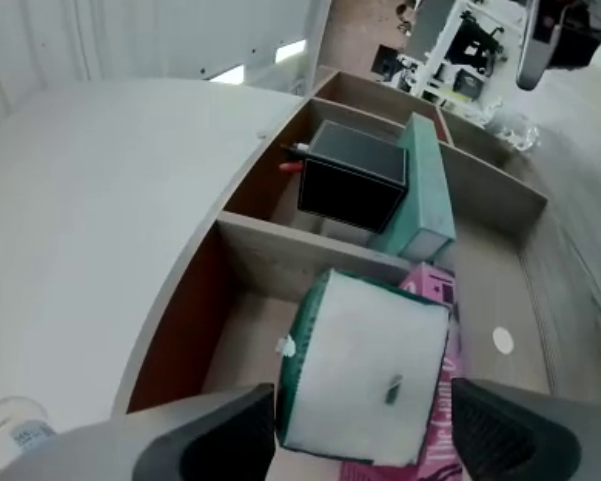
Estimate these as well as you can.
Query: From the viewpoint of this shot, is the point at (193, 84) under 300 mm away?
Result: no
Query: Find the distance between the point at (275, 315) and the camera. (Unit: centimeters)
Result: It's roughly 29.1 cm from the lens.
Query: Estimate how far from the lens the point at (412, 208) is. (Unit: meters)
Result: It's roughly 0.201 m from the lens.
